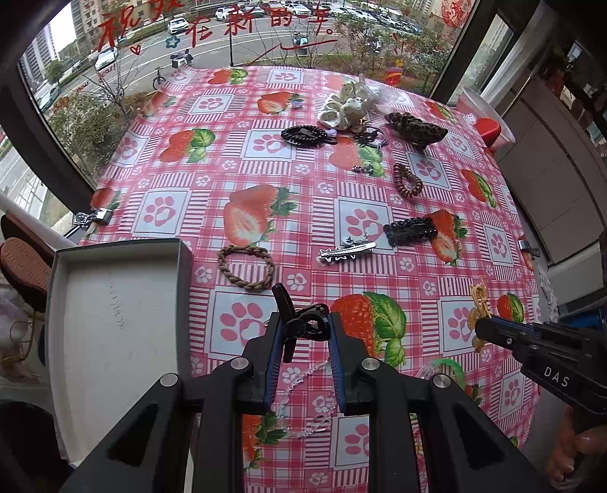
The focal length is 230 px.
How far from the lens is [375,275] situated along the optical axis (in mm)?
250

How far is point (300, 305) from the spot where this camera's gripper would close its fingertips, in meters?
0.099

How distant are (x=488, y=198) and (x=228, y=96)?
532 millimetres

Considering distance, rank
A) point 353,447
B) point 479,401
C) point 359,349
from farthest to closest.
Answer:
point 479,401, point 353,447, point 359,349

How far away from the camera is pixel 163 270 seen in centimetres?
21.9

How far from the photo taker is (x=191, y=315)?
211 mm

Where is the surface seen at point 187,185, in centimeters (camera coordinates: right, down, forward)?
(-15.4, -9.6, 26.6)

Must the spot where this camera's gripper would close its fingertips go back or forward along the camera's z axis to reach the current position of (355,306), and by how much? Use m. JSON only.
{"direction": "forward", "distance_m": 0.105}

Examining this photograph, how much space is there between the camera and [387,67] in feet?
2.275

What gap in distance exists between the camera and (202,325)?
20.9cm

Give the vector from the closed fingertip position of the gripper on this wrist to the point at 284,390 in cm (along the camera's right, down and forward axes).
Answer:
(-2.0, 8.9, 6.6)

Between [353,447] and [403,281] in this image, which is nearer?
[353,447]

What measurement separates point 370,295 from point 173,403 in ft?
0.710

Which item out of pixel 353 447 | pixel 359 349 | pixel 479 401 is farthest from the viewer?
pixel 479 401

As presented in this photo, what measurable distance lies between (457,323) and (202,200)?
349 millimetres

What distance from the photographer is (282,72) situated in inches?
15.83

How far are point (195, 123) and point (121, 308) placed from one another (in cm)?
30.9

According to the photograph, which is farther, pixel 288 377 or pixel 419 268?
pixel 419 268

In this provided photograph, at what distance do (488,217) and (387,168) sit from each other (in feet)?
0.677

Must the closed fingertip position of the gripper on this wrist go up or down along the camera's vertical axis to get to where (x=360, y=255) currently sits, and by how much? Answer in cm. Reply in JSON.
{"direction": "up", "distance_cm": 3.8}

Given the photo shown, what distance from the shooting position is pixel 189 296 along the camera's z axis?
0.212 metres

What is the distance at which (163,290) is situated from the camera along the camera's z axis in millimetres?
212

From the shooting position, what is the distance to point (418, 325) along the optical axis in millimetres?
234

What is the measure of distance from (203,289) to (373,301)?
0.585 ft

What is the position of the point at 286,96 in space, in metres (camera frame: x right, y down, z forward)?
(-0.036, -0.305, 0.360)

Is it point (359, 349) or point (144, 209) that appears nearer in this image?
point (359, 349)

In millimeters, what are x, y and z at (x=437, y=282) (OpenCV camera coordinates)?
(163, 29, 256)
